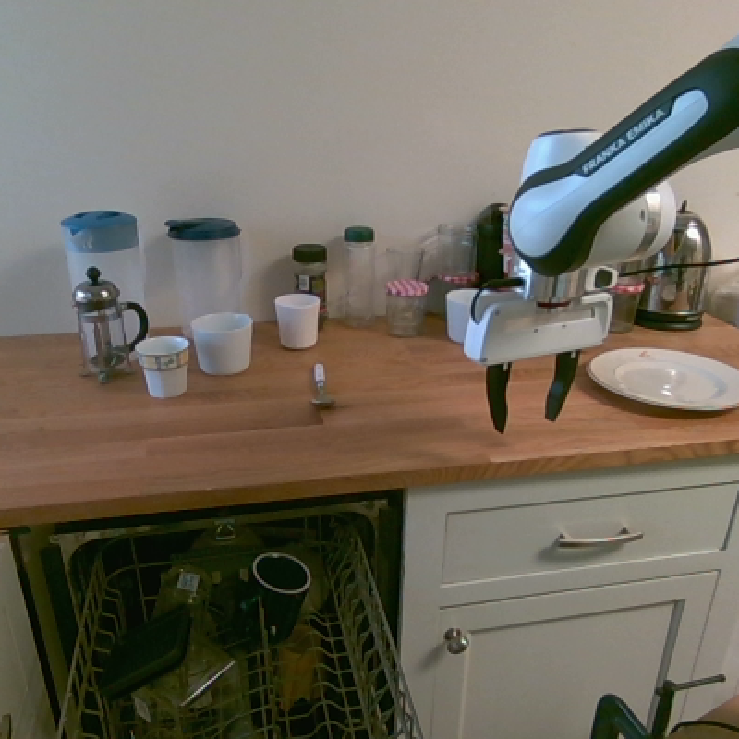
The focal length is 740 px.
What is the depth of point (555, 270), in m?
0.709
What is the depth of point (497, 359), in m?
0.858
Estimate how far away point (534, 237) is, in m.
0.699
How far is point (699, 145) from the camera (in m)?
0.584
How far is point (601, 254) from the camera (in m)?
0.711
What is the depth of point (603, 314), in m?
0.905
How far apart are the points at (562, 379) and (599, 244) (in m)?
0.261
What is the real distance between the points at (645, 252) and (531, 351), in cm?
17.7
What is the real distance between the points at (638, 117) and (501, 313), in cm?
26.7
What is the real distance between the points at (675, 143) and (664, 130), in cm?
1.5
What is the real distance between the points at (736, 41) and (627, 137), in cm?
9.9
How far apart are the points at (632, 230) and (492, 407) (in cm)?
27.9
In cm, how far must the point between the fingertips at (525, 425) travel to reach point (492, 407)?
6.2
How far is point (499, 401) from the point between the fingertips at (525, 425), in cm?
7.2
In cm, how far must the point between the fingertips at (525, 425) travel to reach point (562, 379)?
7.4
